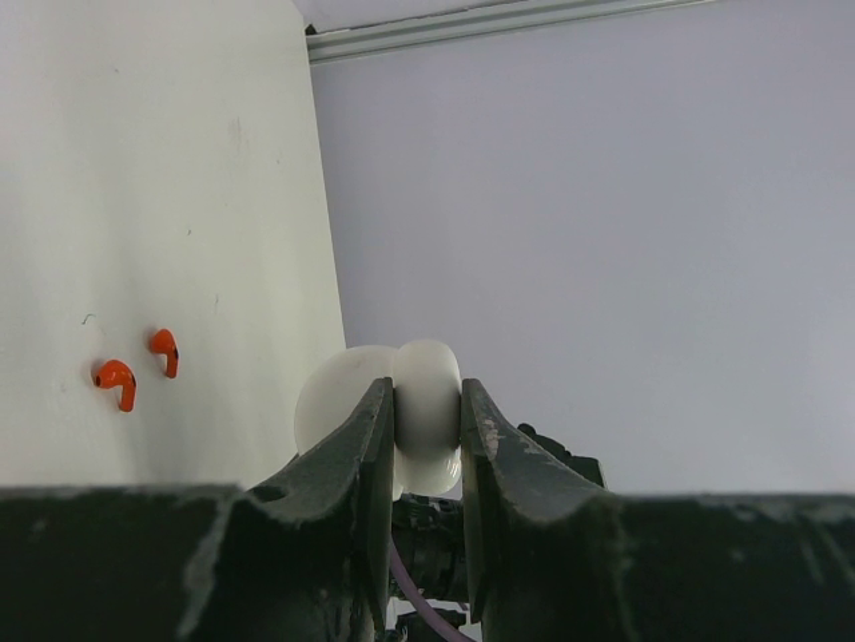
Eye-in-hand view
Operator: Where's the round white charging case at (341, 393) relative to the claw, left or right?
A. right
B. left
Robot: B
